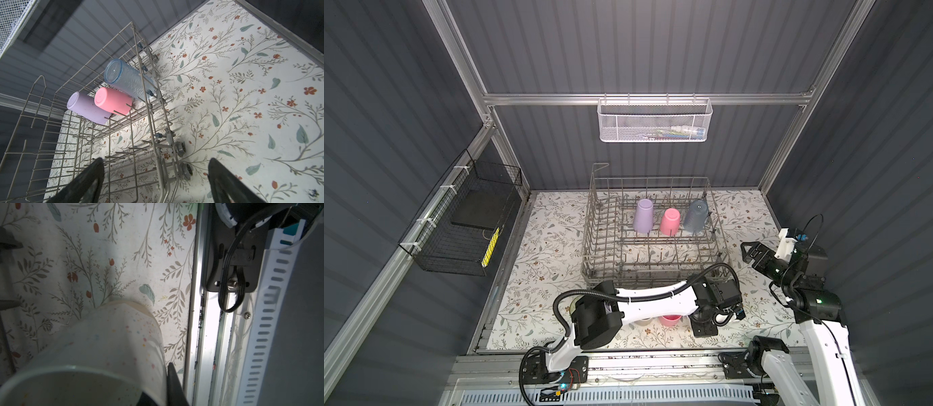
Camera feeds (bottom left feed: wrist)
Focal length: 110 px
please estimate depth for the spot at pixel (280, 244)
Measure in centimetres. Looks like 14.6 centimetres.
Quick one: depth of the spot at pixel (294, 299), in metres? It's roughly 0.163 metres from the lens.
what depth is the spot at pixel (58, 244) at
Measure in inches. It's 5.0 inches away.
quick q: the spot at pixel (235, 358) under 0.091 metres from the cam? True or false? false
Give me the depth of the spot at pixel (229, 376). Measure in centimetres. Close to 18.3 centimetres.
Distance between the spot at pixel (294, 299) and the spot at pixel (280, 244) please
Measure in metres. Straight line: 0.078 metres.
